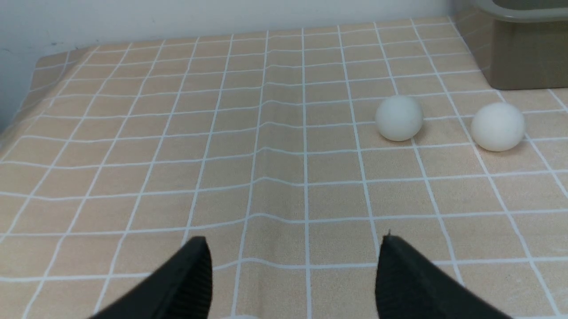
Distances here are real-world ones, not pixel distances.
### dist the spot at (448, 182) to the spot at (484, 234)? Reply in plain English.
Straight-line distance, the spot at (448, 182) to the spot at (484, 234): 5.2 cm.

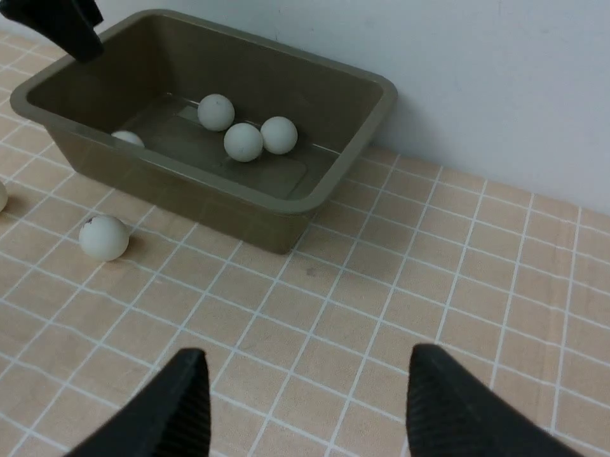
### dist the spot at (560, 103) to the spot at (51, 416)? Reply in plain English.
Straight-line distance, the spot at (560, 103) to the spot at (51, 416): 50.9 cm.

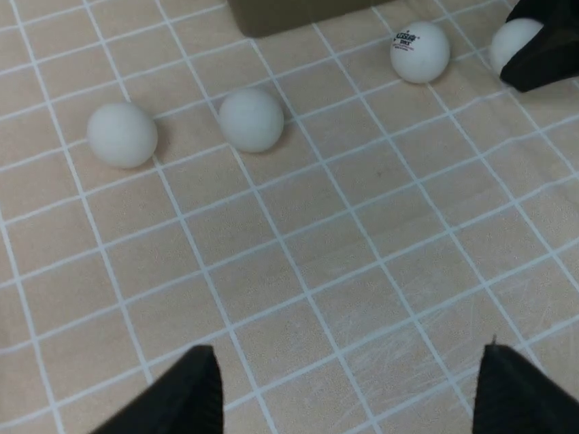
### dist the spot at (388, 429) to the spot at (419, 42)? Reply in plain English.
Straight-line distance, the spot at (388, 429) to the spot at (419, 42): 23.7 cm.

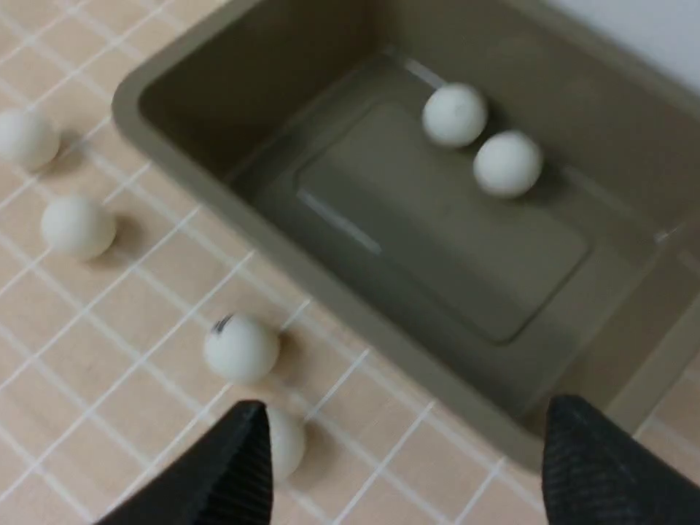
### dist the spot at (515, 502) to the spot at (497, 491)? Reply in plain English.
Straight-line distance, the spot at (515, 502) to the spot at (497, 491): 1.1 cm.

